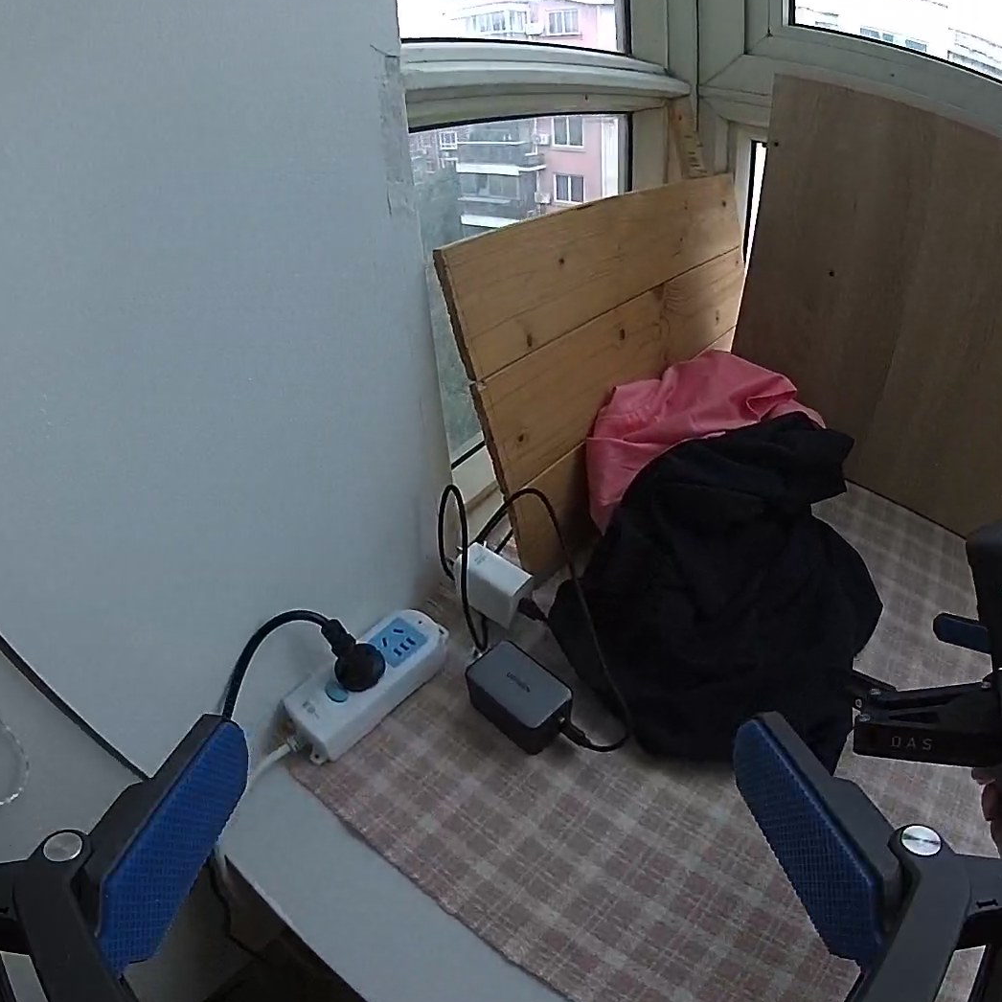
object length the black adapter at pixel (520, 695) = 2.8 inches
deeper of the crumpled black garment at pixel (721, 604) and the checked pink cloth at pixel (597, 863) = the crumpled black garment
the black adapter at pixel (520, 695) depth = 13.9 inches
larger camera distance the pink garment at pixel (683, 422) or the white power strip at pixel (342, 725) = the pink garment
the black adapter at pixel (520, 695) breadth = 1.9 inches
measured depth of the white charger at pixel (496, 585) = 16.0 inches
